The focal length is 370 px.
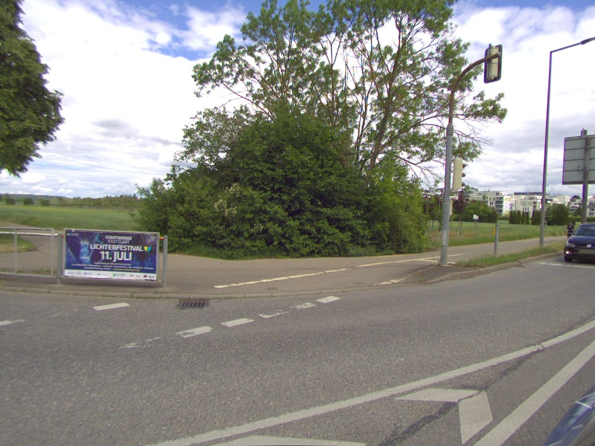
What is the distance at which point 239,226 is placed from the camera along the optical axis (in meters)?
13.2

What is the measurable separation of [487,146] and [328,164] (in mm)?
8522

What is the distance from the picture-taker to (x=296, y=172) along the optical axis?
13.8m

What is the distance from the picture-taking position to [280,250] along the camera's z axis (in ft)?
45.2

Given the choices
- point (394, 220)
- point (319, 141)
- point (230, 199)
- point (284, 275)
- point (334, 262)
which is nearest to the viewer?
point (284, 275)

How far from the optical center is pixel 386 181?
16.6 metres

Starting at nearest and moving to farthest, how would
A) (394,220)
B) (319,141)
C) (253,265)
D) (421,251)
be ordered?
1. (253,265)
2. (319,141)
3. (394,220)
4. (421,251)

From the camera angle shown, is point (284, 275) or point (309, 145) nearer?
point (284, 275)

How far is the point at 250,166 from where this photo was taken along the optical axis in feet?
43.9

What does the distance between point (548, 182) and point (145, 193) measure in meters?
19.7

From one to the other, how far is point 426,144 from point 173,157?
13764 mm

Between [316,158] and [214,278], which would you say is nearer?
[214,278]

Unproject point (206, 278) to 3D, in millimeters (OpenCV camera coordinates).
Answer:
(-2056, 1199, 8289)

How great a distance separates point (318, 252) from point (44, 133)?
12.5 meters

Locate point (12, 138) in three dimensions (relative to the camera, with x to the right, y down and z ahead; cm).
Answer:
(-1085, -311, 1381)

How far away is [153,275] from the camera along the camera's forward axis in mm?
8419

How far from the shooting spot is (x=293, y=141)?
46.6ft

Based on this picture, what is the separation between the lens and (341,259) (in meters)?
12.7

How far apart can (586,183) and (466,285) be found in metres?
26.1

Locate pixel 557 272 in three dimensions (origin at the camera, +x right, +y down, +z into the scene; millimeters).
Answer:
(7275, 1350, 10490)

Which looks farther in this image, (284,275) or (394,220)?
(394,220)

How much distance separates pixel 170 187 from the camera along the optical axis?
14172 mm

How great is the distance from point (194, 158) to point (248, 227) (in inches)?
212
